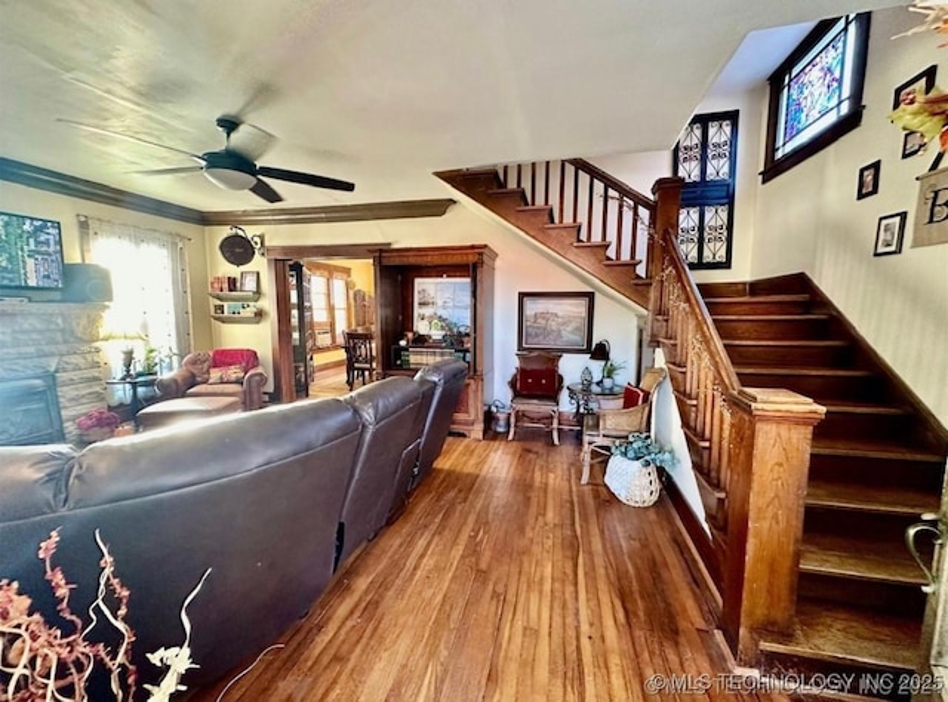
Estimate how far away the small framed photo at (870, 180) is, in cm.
250.0
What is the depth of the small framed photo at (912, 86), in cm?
215.4
